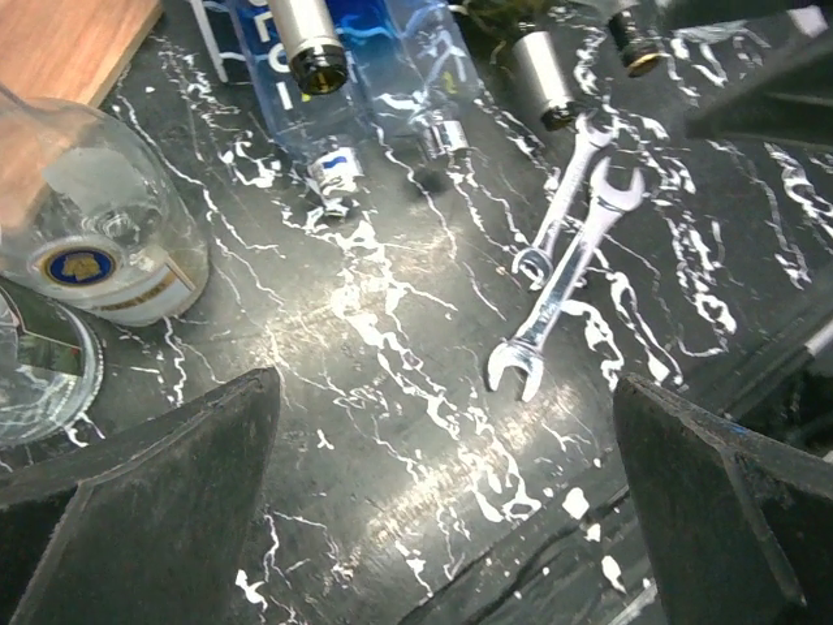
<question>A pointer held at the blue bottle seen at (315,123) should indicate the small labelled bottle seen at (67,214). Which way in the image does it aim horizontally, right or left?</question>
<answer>Left</answer>
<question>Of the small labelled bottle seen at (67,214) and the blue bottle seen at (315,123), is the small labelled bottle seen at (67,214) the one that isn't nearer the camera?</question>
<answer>No</answer>
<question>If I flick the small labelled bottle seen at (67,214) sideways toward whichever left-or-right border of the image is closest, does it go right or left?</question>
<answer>Left</answer>
